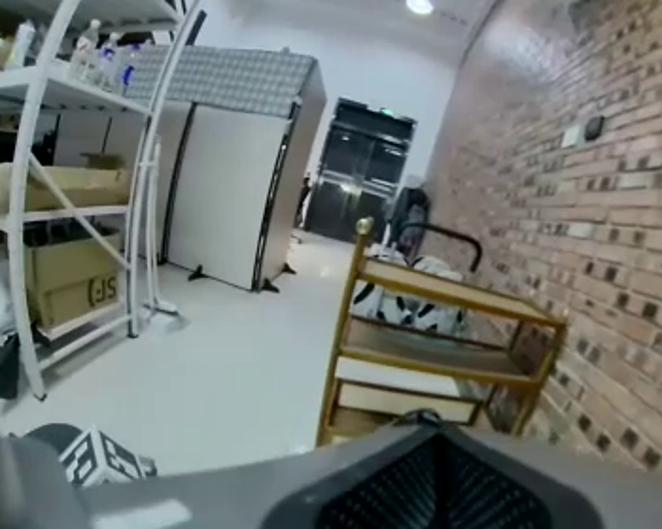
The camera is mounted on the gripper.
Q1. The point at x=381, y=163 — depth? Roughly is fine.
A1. Somewhere near 205 inches.

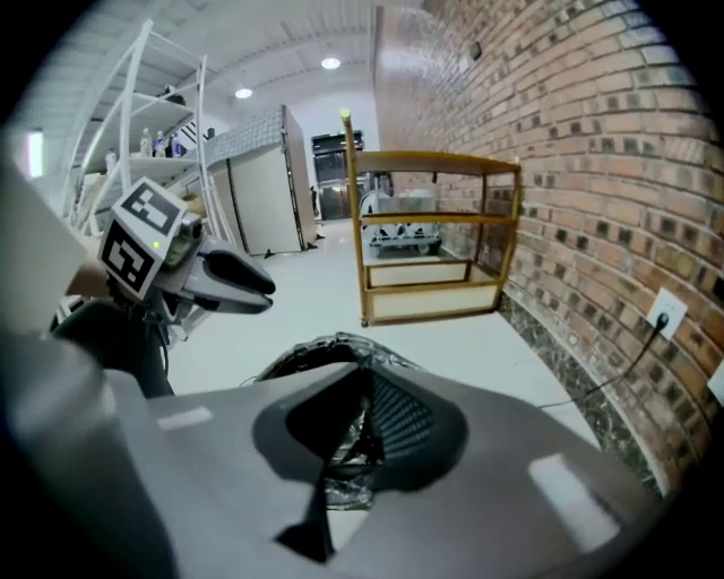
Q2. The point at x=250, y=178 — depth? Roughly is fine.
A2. Somewhere near 65 inches.

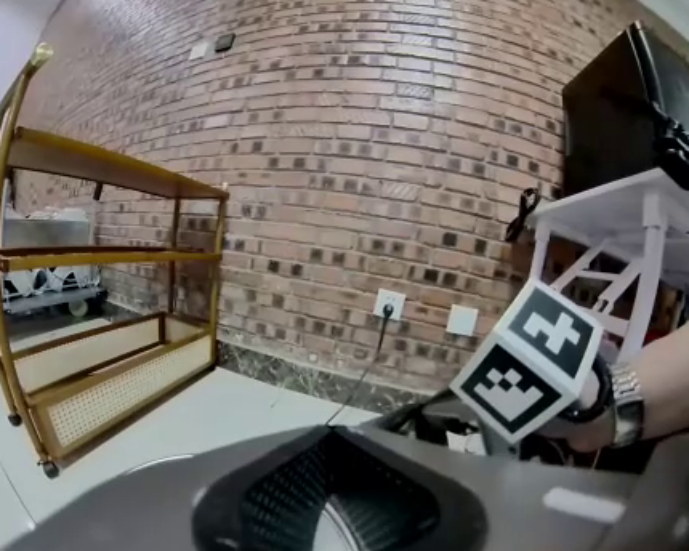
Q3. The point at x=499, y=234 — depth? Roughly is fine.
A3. Somewhere near 28 inches.

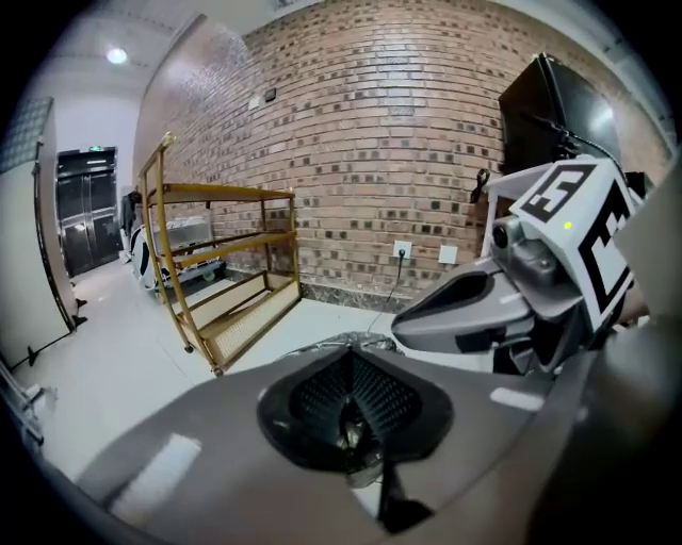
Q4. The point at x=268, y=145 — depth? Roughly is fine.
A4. Somewhere near 32 inches.

